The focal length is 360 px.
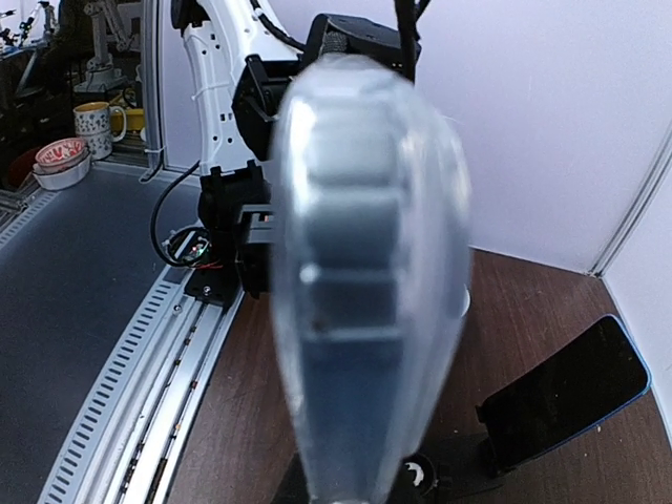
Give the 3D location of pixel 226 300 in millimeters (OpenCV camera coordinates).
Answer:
(-150, 66, 446)

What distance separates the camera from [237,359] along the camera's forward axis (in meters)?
0.393

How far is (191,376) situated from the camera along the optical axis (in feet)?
1.191

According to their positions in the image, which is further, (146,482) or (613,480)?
(613,480)

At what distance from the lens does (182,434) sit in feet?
1.013

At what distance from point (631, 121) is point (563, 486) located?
25.12 inches

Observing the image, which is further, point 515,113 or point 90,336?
point 515,113

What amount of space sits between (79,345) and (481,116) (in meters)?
0.698

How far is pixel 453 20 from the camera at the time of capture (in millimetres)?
464

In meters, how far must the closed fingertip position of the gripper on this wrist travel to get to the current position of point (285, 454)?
0.276

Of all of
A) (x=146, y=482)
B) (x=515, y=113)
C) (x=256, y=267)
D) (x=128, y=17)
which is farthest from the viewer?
(x=128, y=17)

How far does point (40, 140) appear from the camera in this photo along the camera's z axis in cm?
213.0

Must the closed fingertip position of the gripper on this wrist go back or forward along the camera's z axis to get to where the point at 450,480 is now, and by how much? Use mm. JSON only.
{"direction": "back", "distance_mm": 30}

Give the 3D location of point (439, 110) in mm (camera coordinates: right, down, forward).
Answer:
(168, -238, 562)

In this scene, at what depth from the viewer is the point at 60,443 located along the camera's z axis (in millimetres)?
255

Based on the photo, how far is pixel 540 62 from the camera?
1.564 feet

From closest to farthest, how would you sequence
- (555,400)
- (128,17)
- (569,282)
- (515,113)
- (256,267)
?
(256,267) → (555,400) → (515,113) → (569,282) → (128,17)

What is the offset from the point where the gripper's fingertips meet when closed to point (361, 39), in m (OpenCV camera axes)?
(0.009, -0.162, 0.067)

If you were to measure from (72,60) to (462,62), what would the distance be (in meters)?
3.048

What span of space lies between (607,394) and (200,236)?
0.560 meters

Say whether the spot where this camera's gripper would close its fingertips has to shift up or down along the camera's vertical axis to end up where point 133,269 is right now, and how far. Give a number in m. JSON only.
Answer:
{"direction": "up", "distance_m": 0.027}

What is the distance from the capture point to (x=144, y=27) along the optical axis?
1.607 feet

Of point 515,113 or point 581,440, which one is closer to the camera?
point 581,440

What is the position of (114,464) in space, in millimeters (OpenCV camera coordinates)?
(-227, 215, 262)

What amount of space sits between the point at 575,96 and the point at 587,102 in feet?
0.094

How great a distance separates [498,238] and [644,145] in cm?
38.6

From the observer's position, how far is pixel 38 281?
398 mm
